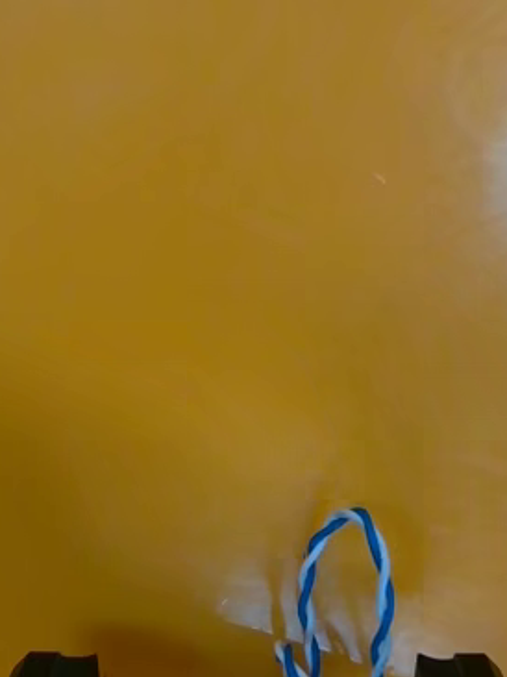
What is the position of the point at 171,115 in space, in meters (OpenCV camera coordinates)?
(-0.010, -0.027, 0.088)

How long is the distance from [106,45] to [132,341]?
0.121ft

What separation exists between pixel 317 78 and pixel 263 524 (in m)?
0.062

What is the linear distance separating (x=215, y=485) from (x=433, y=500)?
0.106ft

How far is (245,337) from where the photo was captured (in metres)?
0.098

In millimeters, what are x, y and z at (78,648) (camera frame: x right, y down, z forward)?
(-27, 48, 113)

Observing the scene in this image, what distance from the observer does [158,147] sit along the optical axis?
0.293ft

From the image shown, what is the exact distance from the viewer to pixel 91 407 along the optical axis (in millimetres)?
100

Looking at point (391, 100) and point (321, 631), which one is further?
point (321, 631)

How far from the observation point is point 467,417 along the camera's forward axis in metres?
0.104

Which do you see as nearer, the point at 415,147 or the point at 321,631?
the point at 415,147

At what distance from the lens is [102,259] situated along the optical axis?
9.3 centimetres

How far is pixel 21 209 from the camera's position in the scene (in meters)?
0.091

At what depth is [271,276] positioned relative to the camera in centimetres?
9.6

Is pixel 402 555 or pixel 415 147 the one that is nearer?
pixel 415 147

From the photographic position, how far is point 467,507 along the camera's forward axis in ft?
0.358

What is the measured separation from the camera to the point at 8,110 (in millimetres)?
87

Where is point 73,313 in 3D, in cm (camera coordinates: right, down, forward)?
(-2.4, -0.3, 9.6)

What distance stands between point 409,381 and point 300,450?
0.060ft

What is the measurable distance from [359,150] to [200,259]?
0.024 metres

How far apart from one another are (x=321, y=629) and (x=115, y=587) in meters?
0.033
